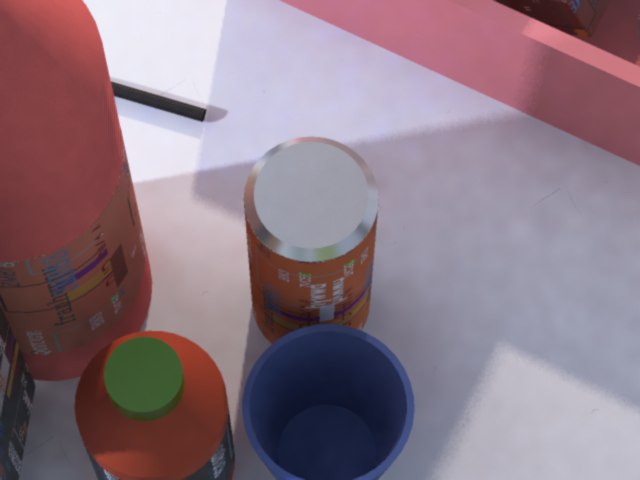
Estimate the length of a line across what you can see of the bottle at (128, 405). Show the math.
Physical size ≈ 6.0 cm
Opposite edges: (75, 405), (227, 405)
Size in the image = 227 - 75 = 152 px
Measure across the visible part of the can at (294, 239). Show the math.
Physical size ≈ 5.2 cm
Opposite edges: (247, 243), (375, 233)
Size in the image = √((375 - 247)² + (243 - 233)²) = 128 px
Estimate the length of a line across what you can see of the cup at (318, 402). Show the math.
Physical size ≈ 6.9 cm
Opposite edges: (242, 402), (413, 402)
Size in the image = 413 - 242 = 171 px
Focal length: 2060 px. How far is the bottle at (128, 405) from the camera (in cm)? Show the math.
Depth = focal length · physical size / size in the image = 2060 · 6.0 / 152 = 81.3 cm
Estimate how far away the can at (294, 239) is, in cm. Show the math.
Depth = focal length · physical size / size in the image = 2060 · 5.2 / 128 = 83.7 cm
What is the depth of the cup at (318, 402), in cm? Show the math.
Depth = focal length · physical size / size in the image = 2060 · 6.9 / 171 = 83.1 cm
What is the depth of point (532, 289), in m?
0.935
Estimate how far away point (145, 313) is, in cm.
92.4
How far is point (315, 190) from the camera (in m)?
0.807
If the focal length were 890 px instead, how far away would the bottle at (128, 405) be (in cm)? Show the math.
Depth = focal length · physical size / size in the image = 890 · 6.0 / 152 = 35.1 cm
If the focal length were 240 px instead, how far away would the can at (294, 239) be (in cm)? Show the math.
Depth = focal length · physical size / size in the image = 240 · 5.2 / 128 = 9.8 cm
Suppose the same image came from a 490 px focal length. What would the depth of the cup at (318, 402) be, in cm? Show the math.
Depth = focal length · physical size / size in the image = 490 · 6.9 / 171 = 19.8 cm
